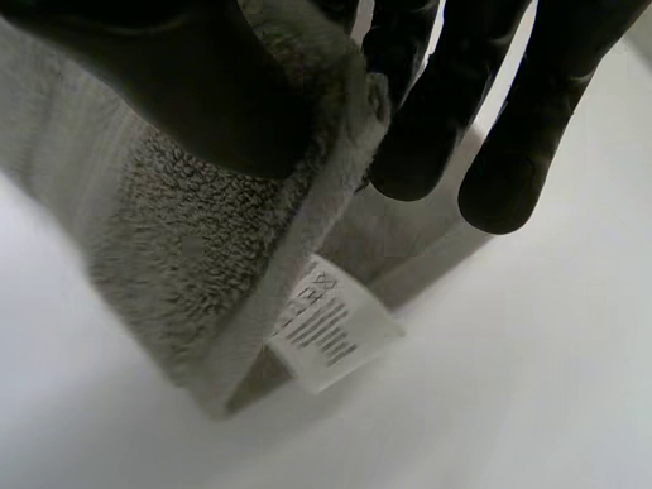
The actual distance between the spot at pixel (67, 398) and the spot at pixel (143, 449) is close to 4cm.
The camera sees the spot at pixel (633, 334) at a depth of 33cm.
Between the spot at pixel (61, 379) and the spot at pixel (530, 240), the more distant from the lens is the spot at pixel (530, 240).
